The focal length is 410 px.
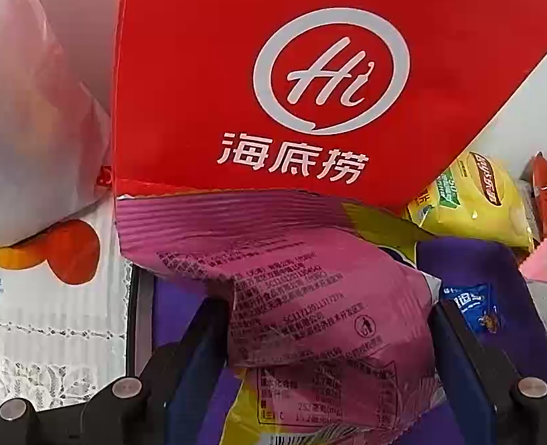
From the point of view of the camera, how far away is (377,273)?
103 millimetres

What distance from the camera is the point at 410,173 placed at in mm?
275

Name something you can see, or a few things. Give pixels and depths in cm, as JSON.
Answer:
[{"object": "red Haidilao paper bag", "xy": [310, 5], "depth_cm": 16.8}, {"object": "magenta-and-yellow snack packet", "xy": [316, 306], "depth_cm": 9.4}]

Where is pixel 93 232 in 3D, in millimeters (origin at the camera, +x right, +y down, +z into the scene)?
(-134, 8, 285)

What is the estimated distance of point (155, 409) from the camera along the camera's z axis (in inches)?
2.85

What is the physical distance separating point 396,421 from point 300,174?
0.634 ft

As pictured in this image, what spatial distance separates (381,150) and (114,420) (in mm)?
228

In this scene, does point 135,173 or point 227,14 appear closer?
point 227,14

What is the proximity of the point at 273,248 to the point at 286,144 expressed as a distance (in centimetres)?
15.3

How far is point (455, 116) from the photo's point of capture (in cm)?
23.2

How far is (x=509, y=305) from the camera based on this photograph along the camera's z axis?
1.096ft

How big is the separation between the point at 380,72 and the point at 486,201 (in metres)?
0.240

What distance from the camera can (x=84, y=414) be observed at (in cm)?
6.8

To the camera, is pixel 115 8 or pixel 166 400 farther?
pixel 115 8

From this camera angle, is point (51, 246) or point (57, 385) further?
point (51, 246)

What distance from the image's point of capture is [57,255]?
0.262m

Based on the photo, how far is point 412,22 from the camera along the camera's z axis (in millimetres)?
176

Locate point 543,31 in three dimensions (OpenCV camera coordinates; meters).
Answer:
(0.145, -0.105, 0.172)
